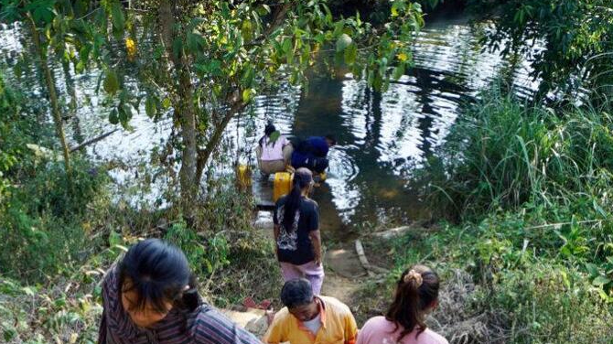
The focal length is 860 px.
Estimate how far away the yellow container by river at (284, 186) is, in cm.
853.1
